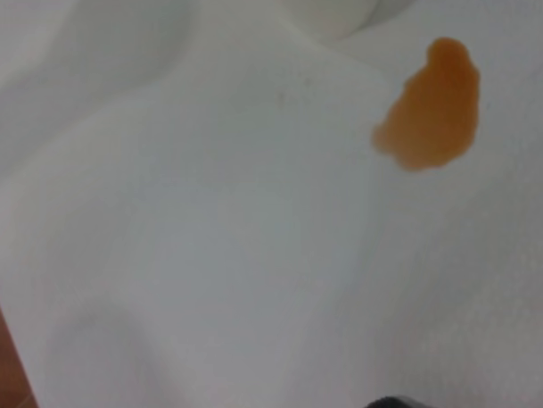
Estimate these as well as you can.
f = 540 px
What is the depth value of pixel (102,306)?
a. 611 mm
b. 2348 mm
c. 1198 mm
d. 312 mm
d. 312 mm
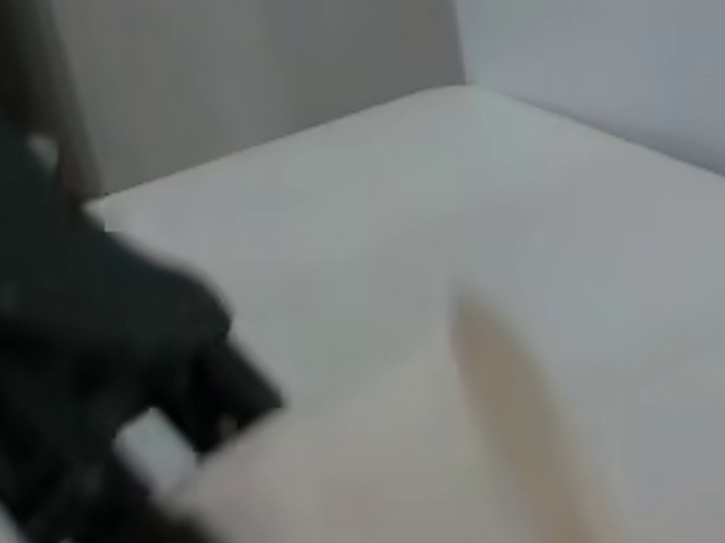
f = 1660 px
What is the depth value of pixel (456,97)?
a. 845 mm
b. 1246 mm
a. 845 mm
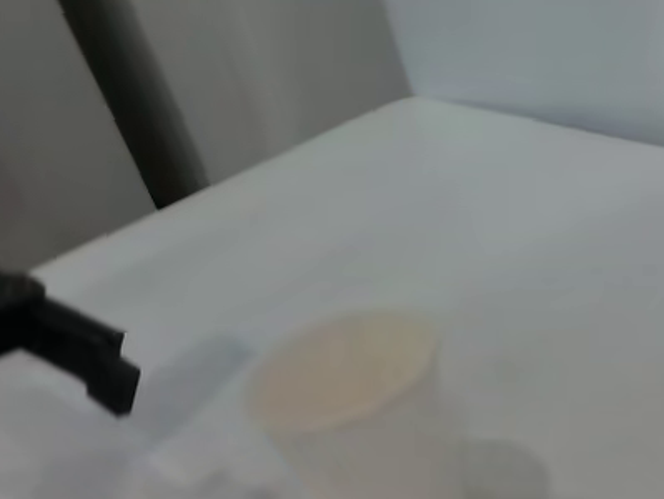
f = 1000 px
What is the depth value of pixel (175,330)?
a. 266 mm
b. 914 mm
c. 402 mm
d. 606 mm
d. 606 mm
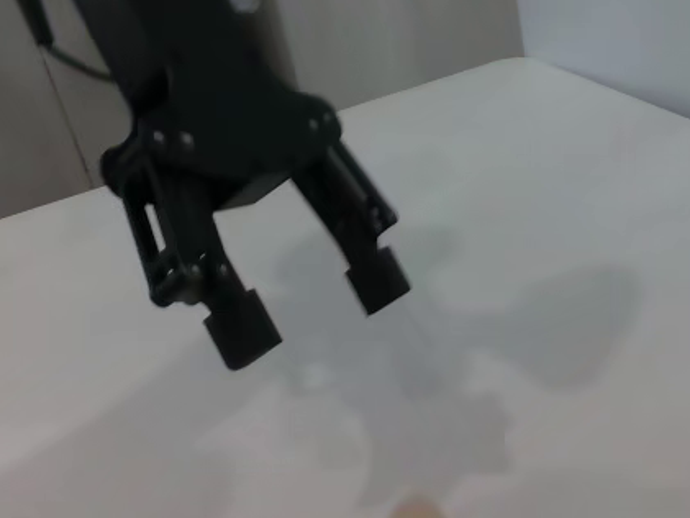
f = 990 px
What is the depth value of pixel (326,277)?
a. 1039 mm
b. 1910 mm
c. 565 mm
c. 565 mm
